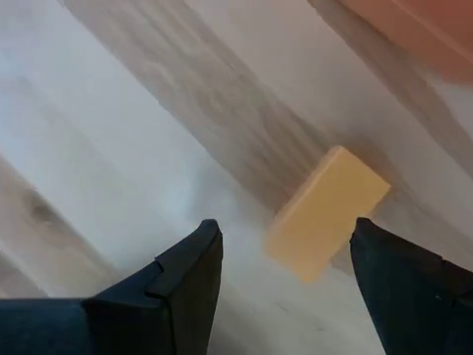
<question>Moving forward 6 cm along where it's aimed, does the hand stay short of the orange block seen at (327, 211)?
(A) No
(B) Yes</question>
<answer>(A)</answer>
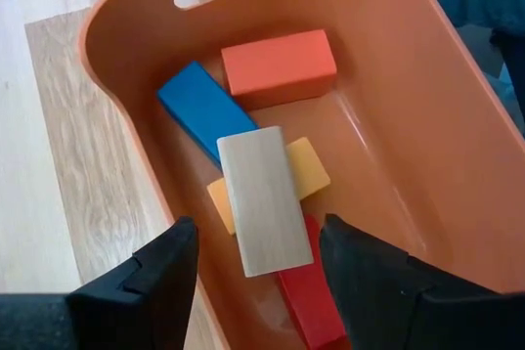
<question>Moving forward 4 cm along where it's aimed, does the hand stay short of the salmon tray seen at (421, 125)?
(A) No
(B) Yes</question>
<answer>(B)</answer>
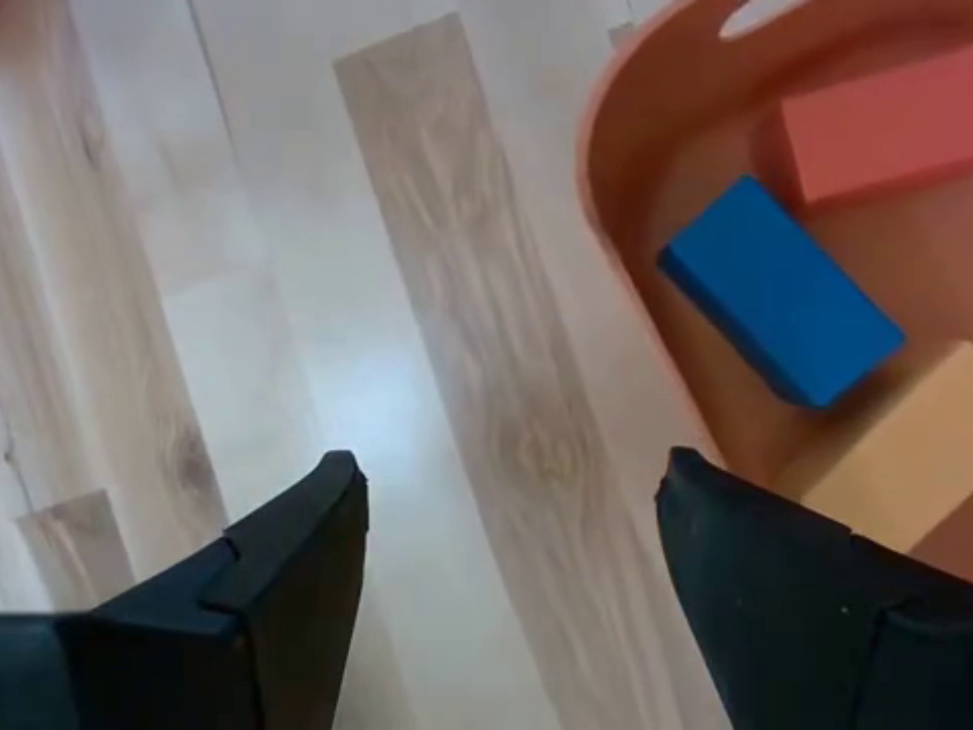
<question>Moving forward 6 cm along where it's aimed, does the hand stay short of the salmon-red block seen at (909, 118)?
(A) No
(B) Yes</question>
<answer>(B)</answer>
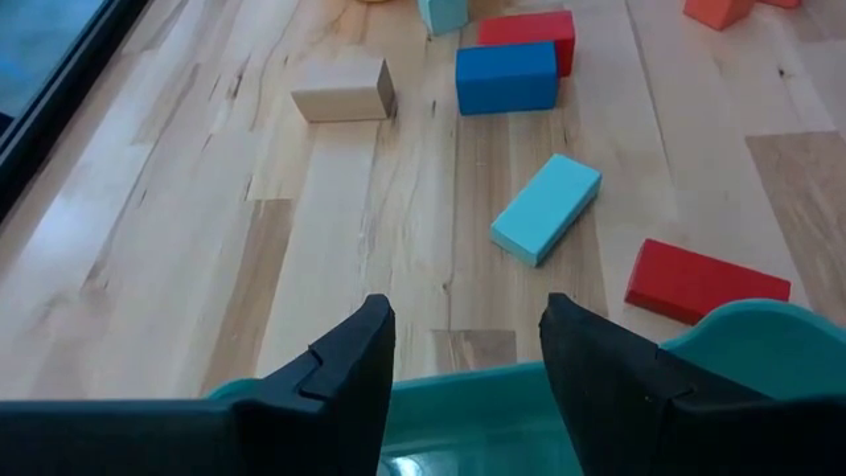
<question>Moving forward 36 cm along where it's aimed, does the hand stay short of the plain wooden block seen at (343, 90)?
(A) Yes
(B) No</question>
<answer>(B)</answer>
